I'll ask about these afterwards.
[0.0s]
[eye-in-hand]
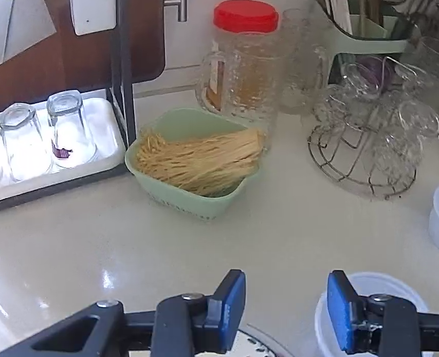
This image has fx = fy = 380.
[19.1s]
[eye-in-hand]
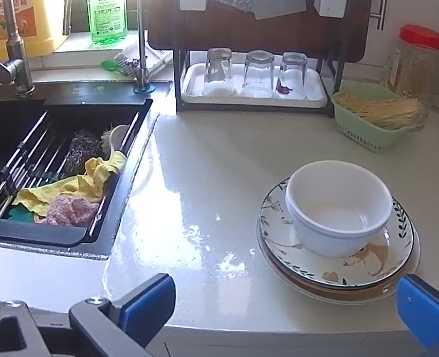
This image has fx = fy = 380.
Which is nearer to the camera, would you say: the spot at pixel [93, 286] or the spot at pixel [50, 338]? The spot at pixel [50, 338].
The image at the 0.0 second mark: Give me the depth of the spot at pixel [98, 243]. About 41.2 centimetres.
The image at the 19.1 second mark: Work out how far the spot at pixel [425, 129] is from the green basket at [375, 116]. About 16.8 centimetres.
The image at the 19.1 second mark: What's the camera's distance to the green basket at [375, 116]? About 60.6 centimetres.
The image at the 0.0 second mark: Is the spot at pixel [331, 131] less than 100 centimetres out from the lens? Yes.
